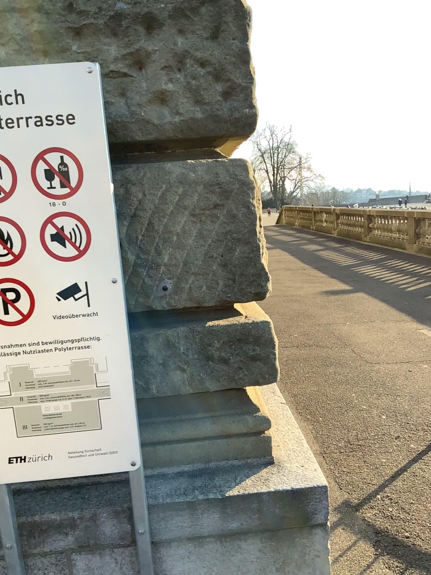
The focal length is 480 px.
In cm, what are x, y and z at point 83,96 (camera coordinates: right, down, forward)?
(-34, -47, 122)

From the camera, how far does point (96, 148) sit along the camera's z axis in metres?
1.20

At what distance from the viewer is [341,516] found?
2404 millimetres

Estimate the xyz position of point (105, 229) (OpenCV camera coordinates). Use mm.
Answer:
(-283, -135, 1237)

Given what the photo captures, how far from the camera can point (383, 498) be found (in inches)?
99.4

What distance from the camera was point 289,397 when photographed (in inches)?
148

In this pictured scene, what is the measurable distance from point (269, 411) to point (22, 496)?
0.89 m

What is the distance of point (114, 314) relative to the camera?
1.28 m

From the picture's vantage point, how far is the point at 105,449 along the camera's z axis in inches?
53.6

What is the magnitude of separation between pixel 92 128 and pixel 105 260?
13.2 inches

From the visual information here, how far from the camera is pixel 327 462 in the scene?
2.91 metres

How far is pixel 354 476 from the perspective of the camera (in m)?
2.74

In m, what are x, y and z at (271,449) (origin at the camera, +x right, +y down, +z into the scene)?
(0.20, 0.59, 1.68)

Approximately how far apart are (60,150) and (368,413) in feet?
10.00

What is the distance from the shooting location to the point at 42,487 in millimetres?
1355

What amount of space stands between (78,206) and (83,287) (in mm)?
211
